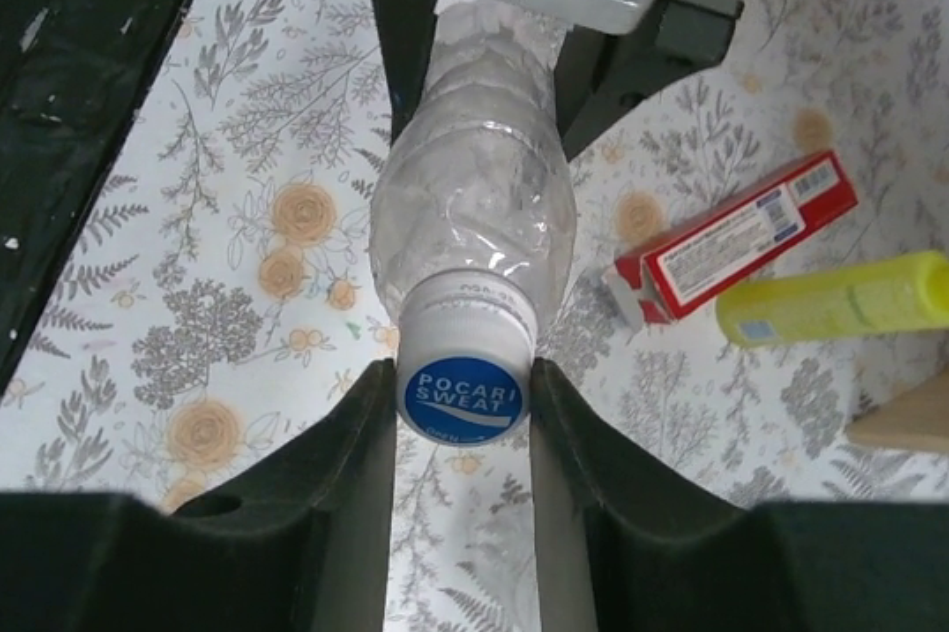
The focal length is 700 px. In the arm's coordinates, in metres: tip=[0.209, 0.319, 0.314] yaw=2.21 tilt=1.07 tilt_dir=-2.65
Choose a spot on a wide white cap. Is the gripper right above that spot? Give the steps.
Wide white cap: at (466, 323)
Where the gripper would land: (466, 377)
Gap right in the image ≈ -0.003 m
Gap up in the image ≈ 0.010 m
Image right, in the arm's axes = (cos(yaw), sin(yaw)) = (cos(2.21), sin(2.21)) = (-0.597, 0.803)
Image up, in the arm's axes = (-sin(yaw), cos(yaw)) = (-0.803, -0.597)
Move = gap right · image right + gap up · image up = -0.003 · (-0.597, 0.803) + 0.010 · (-0.803, -0.597) = (-0.006, -0.008) m
New position = tip + move = (0.209, 0.319) + (-0.006, -0.008) = (0.203, 0.311) m
Length of the move = √((-0.006)² + (-0.008)²) = 0.010 m
Lined up (within 0.02 m)? 0.010 < 0.02, so yes
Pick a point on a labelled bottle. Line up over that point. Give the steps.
Labelled bottle: at (475, 196)
Where the gripper would land: (466, 377)
Gap right in the image ≈ 0.007 m
Gap up in the image ≈ 0.046 m
Image right, in the arm's axes = (cos(yaw), sin(yaw)) = (cos(2.21), sin(2.21)) = (-0.597, 0.803)
Image up, in the arm's axes = (-sin(yaw), cos(yaw)) = (-0.803, -0.597)
Move = gap right · image right + gap up · image up = 0.007 · (-0.597, 0.803) + 0.046 · (-0.803, -0.597) = (-0.041, -0.022) m
New position = tip + move = (0.209, 0.319) + (-0.041, -0.022) = (0.168, 0.297) m
Length of the move = √((-0.041)² + (-0.022)²) = 0.047 m
Already lined up (within 0.02 m)? 0.047 ≥ 0.02, so no
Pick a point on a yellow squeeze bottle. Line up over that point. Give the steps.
Yellow squeeze bottle: at (914, 290)
Where the gripper would land: (466, 377)
Gap right in the image ≈ 0.276 m
Gap up in the image ≈ 0.055 m
Image right, in the arm's axes = (cos(yaw), sin(yaw)) = (cos(2.21), sin(2.21)) = (-0.597, 0.803)
Image up, in the arm's axes = (-sin(yaw), cos(yaw)) = (-0.803, -0.597)
Move = gap right · image right + gap up · image up = 0.276 · (-0.597, 0.803) + 0.055 · (-0.803, -0.597) = (-0.209, 0.189) m
New position = tip + move = (0.209, 0.319) + (-0.209, 0.189) = (0.000, 0.508) m
Length of the move = √((-0.209)² + 0.189²) = 0.282 m
Already lined up (within 0.02 m)? 0.282 ≥ 0.02, so no
